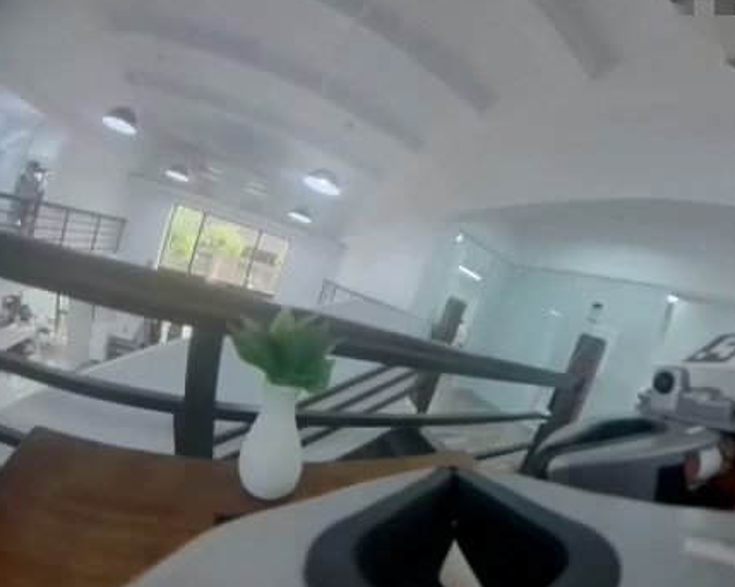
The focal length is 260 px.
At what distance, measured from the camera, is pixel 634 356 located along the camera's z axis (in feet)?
6.48

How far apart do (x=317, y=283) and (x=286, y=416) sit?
7132 millimetres

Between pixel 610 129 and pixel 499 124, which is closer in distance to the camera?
pixel 610 129

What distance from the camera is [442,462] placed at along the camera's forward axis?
568 millimetres

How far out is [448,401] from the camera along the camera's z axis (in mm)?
3293

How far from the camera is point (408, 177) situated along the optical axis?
13.670ft

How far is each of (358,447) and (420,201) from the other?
309.2cm

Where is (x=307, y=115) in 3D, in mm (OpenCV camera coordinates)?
(-1058, -2796, 3952)

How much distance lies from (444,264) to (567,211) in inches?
83.69

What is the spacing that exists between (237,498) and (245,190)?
6.68 metres

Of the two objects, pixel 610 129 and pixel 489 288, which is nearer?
pixel 610 129

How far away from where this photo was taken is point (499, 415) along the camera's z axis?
851mm

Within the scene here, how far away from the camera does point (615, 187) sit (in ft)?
3.72

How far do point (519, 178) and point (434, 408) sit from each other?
2.72m

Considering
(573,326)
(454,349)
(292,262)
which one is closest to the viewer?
(454,349)

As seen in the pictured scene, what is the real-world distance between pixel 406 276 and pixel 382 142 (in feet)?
7.53

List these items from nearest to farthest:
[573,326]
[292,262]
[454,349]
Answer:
1. [454,349]
2. [573,326]
3. [292,262]

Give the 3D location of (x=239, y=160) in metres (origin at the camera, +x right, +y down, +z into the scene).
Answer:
(-2.861, -2.899, 5.551)

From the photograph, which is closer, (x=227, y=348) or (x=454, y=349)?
(x=454, y=349)

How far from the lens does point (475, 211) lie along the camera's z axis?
7.869ft

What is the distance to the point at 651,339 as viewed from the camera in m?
1.84

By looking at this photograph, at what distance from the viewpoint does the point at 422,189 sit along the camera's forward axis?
11.664 feet

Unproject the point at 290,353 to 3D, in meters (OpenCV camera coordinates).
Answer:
(-0.107, 0.078, 0.355)
